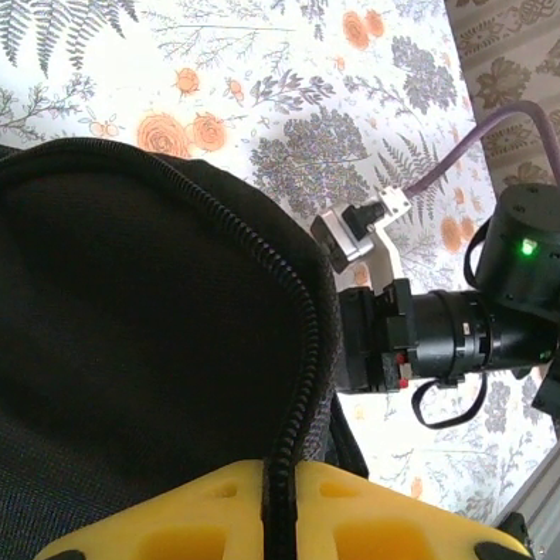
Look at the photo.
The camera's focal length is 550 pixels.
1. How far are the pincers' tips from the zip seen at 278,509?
14 mm
